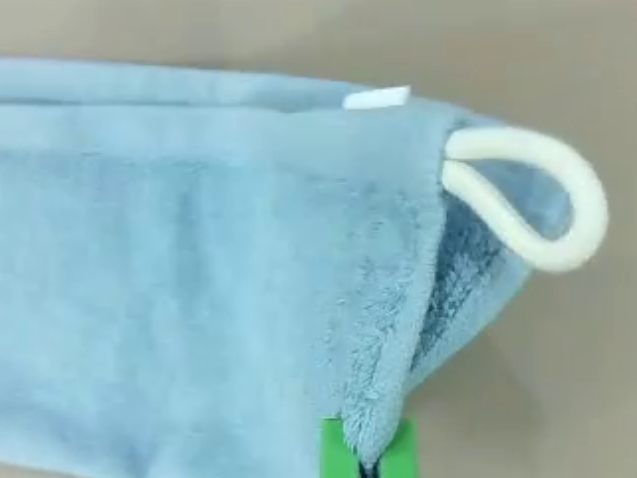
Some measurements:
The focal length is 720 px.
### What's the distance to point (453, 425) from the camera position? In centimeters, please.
30.0 cm

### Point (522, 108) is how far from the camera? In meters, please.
0.280 m

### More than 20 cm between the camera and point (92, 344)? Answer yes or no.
yes

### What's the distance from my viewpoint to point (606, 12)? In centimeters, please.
27.2 cm

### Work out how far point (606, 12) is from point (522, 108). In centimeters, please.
5.5 cm

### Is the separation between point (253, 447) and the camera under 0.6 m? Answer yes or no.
yes

